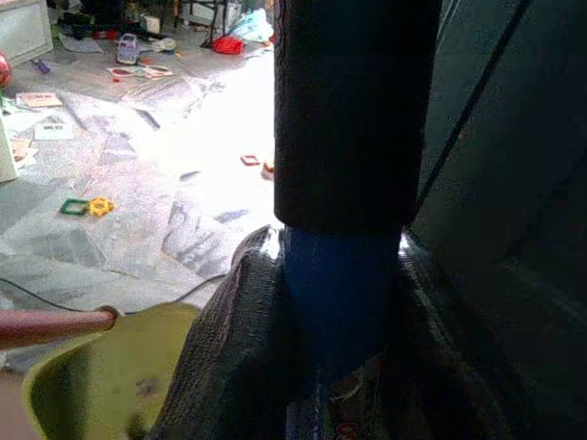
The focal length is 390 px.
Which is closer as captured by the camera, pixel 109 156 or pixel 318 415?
pixel 318 415

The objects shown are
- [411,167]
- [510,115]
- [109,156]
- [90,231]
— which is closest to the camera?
[411,167]

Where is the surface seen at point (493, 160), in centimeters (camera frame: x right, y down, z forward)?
(21.5, -6.4, 42.4)

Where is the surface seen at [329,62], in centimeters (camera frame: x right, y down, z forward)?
(0.5, -2.3, 5.6)

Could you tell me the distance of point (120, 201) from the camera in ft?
4.10

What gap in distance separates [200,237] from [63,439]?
73.5 cm

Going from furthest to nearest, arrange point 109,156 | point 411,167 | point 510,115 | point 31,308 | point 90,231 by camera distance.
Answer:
point 109,156
point 90,231
point 31,308
point 510,115
point 411,167

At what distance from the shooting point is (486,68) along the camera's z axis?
40.1 cm

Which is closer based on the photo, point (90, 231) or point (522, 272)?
point (522, 272)

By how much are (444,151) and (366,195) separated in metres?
0.44

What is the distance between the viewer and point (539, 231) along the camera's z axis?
41.2cm

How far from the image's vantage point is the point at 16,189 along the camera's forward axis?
46.57 inches

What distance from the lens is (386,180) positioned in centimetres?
5.9

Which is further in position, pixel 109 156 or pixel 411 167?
pixel 109 156

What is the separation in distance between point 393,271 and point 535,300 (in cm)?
45.0

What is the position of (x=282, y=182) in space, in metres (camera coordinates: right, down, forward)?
(-0.002, -0.006, 0.064)

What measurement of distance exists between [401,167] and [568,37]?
394mm

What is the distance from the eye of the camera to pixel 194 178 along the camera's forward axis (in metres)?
1.43

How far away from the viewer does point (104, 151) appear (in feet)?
4.71

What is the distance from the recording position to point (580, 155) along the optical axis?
0.37 metres

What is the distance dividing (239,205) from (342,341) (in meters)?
1.31

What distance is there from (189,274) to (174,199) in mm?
335

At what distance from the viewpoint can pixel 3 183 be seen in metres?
1.19
